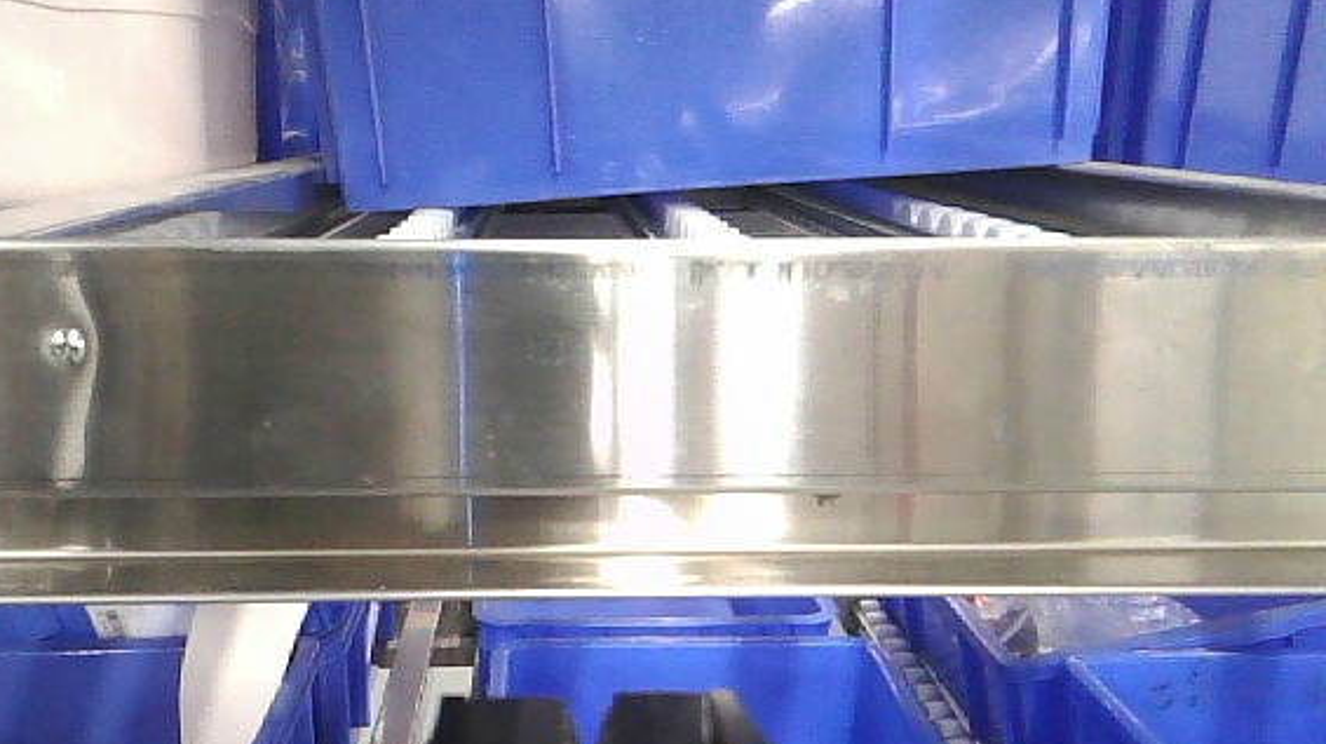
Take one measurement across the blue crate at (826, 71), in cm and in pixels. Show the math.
Physical span ≈ 41.4 cm
Endpoints: (329, 71), (1099, 71)
Span in the image = 1099 - 329 = 770 px
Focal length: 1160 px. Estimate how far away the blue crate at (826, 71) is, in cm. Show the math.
Depth = focal length * physical span / span in the image = 1160 * 41.4 / 770 = 62.4 cm
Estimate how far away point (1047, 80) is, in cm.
63.0
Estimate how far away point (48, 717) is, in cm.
91.5
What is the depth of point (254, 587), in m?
0.285
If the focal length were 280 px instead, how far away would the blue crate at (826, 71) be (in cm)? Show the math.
Depth = focal length * physical span / span in the image = 280 * 41.4 / 770 = 15.1 cm
